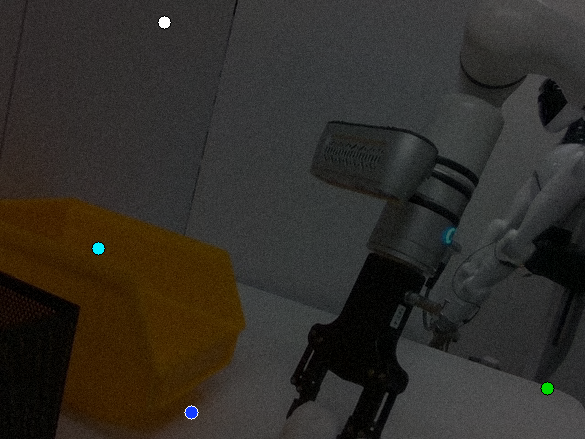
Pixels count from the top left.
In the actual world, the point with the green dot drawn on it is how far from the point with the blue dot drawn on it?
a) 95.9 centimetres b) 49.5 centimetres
b
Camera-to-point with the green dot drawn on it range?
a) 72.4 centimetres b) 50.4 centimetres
a
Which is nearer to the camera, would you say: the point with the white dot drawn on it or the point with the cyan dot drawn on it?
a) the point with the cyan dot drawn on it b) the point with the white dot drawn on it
a
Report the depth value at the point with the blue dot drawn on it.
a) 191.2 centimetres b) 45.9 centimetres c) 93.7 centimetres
b
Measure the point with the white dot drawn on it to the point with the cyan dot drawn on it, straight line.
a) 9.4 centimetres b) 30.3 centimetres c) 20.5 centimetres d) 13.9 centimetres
b
